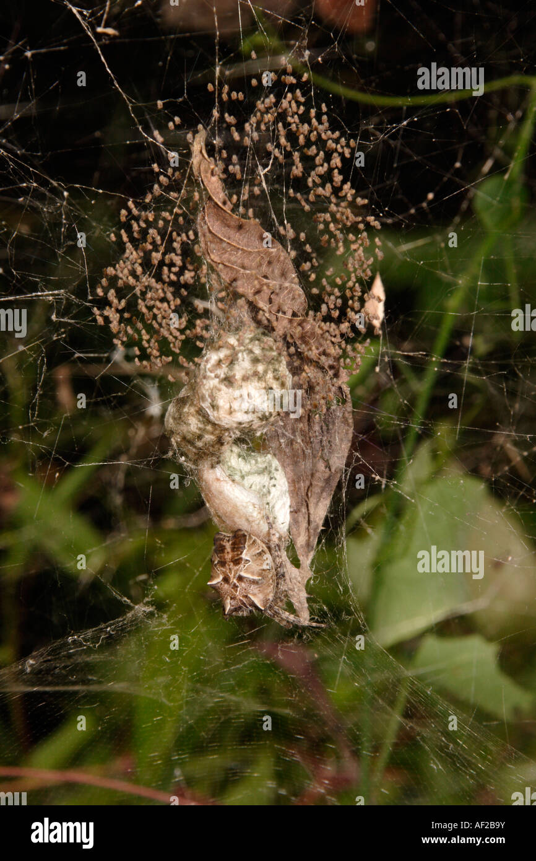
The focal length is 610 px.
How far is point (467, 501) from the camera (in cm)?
9.8
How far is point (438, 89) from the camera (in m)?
0.091
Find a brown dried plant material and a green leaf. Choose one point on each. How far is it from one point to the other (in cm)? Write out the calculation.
Brown dried plant material: pixel (253, 332), depth ≈ 8.7 cm
Green leaf: pixel (500, 202), depth ≈ 9.4 cm
Offset in the image plane ≈ 4.3 cm
Depth offset = 9.4 − 8.7 = 0.7 cm
Straight-line distance = √(offset in the image plane² + depth offset²) = √(4.3² + 0.7²) = 4.4 cm
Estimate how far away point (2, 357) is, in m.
0.098
